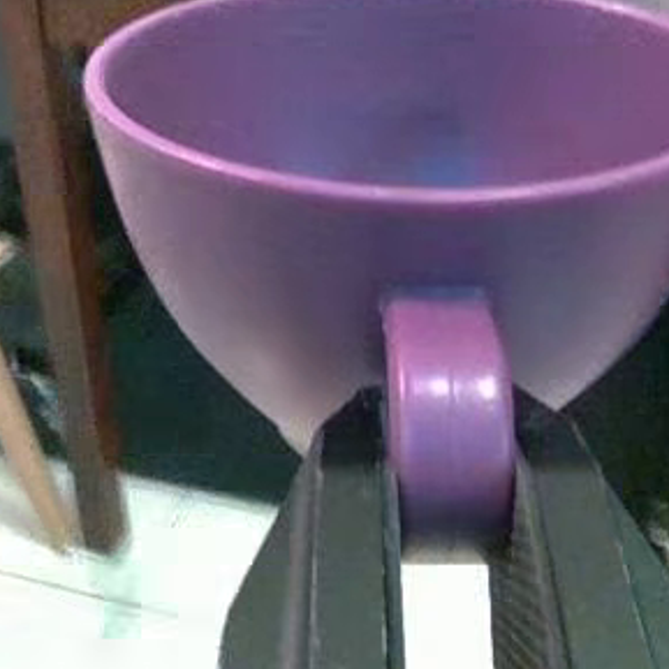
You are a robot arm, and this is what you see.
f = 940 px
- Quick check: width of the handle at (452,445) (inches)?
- Looks like 0.5 in.
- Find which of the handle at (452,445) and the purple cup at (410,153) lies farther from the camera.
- The purple cup, I'd say.
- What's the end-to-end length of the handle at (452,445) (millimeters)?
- I'd guess 27 mm.
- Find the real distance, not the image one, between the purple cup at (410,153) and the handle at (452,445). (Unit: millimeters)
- roughly 113 mm
